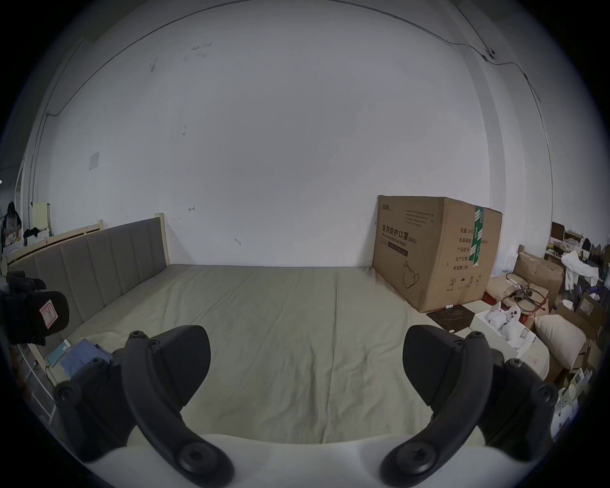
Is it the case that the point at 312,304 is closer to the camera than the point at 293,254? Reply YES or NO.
YES.
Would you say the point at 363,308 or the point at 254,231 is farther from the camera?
The point at 254,231.
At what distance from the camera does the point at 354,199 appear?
1131 millimetres.
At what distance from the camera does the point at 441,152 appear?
1030 millimetres.
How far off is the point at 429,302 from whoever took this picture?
647 millimetres.
